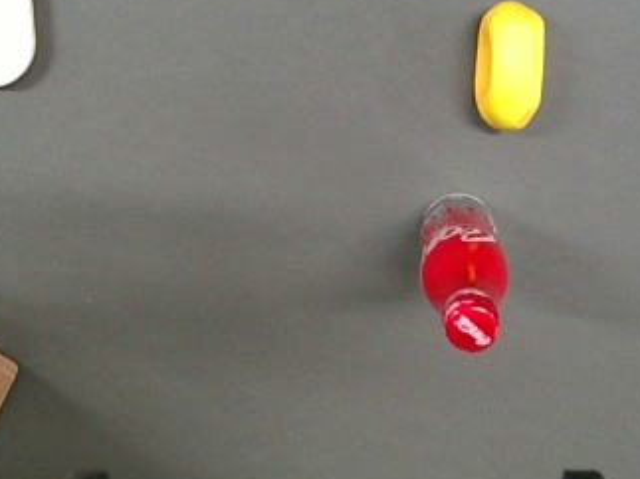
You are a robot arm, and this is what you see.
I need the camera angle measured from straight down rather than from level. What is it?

18°

